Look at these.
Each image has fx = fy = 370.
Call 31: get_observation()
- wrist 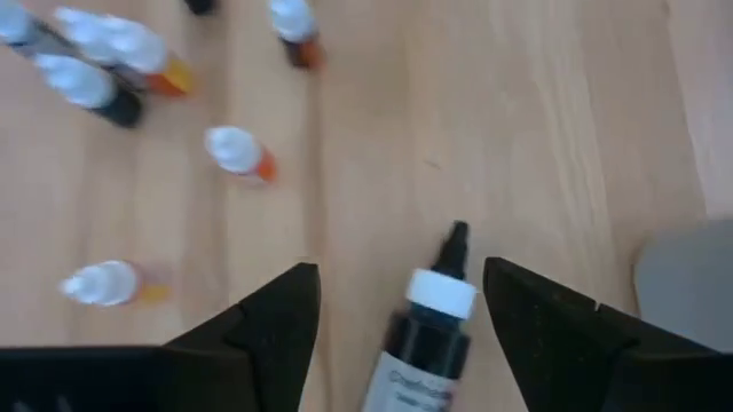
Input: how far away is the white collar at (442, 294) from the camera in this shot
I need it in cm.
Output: It's about 15.6 cm away.
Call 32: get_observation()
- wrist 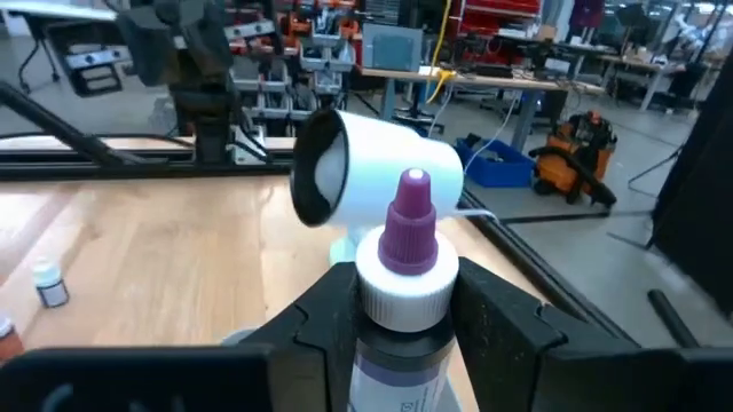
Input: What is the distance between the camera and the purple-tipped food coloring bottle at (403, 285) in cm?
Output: Roughly 9.1 cm.
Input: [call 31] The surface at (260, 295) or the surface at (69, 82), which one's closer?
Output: The surface at (260, 295) sits closer.
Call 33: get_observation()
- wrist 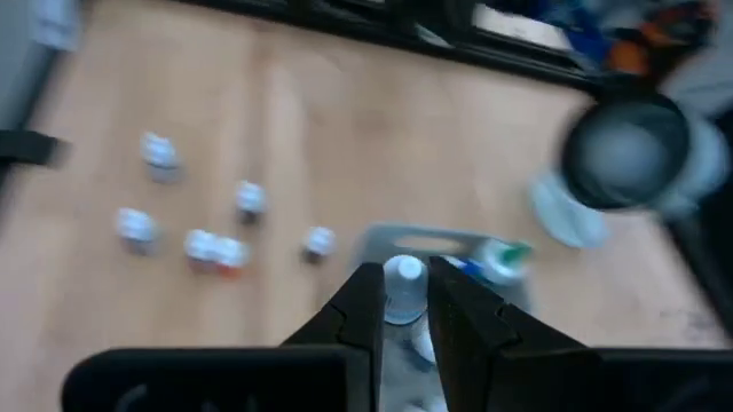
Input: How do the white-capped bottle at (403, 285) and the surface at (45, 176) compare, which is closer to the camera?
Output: The white-capped bottle at (403, 285), I think.
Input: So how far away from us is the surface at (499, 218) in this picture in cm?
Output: Somewhere near 42.1 cm.
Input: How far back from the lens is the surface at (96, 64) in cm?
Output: About 34.7 cm.
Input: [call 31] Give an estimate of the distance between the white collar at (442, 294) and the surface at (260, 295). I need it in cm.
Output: It comes to 9.6 cm.
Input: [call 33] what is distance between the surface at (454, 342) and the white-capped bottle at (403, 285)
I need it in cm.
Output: Roughly 2.6 cm.
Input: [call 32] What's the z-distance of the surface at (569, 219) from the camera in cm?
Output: Its depth is about 246.0 cm.
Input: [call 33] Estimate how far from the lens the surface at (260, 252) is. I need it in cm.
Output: 31.0 cm from the camera.
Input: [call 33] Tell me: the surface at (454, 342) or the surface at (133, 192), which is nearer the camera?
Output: The surface at (454, 342), it seems.
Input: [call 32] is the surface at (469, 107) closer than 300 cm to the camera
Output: No
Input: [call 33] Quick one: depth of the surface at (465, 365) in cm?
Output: Approximately 7.1 cm.
